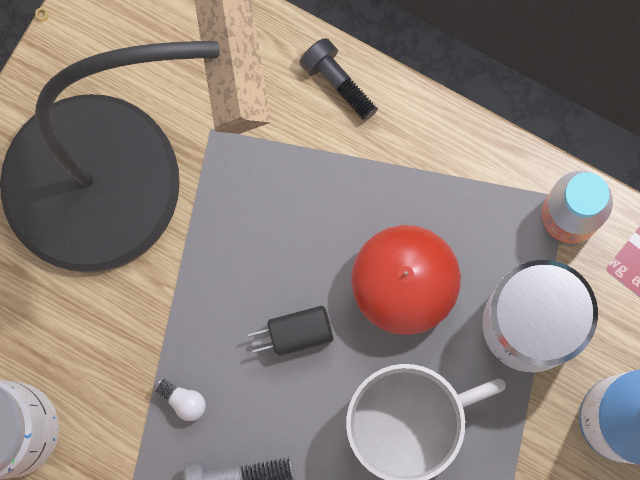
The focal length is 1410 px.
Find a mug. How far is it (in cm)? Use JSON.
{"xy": [410, 421], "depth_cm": 107.0}
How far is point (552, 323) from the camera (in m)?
0.97
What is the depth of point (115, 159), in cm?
109.8
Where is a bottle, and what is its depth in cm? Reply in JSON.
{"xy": [576, 208], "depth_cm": 97.8}
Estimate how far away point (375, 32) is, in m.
2.07
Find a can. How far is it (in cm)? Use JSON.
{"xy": [540, 316], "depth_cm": 97.0}
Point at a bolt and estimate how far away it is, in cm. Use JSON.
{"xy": [336, 76], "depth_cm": 109.1}
